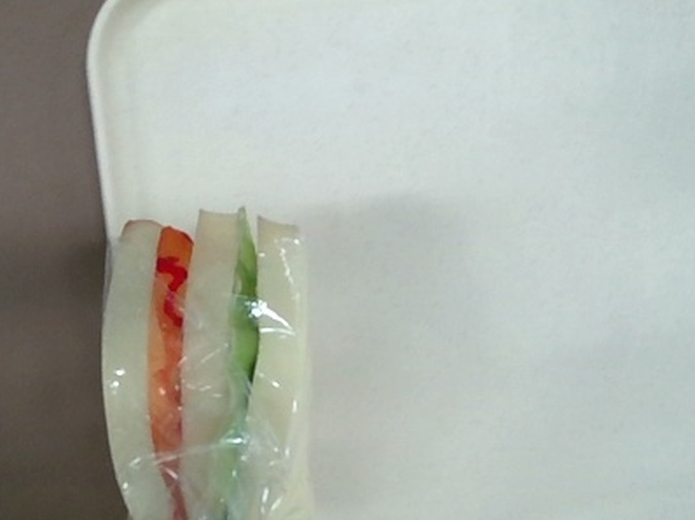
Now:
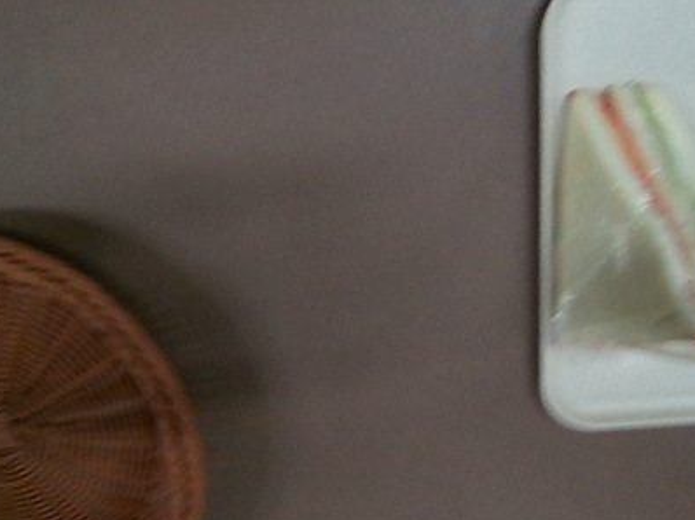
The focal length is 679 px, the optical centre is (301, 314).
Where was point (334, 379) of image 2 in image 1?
out of view
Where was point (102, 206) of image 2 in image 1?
out of view
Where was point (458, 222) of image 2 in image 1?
[22, 332]
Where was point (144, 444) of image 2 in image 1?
out of view
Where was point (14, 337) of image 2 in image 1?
out of view
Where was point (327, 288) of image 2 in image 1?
out of view
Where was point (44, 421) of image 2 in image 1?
out of view
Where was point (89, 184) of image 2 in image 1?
out of view
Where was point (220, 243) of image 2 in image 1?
out of view
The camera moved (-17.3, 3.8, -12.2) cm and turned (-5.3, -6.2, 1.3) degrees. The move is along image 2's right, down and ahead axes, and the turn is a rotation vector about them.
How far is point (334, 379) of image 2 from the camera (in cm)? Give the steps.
Match in image 1: out of view, so can't triangulate
Depth by eye ≈ 43.6 cm
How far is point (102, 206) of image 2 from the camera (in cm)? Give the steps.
Match in image 1: out of view, so can't triangulate
Depth by eye ≈ 41.0 cm
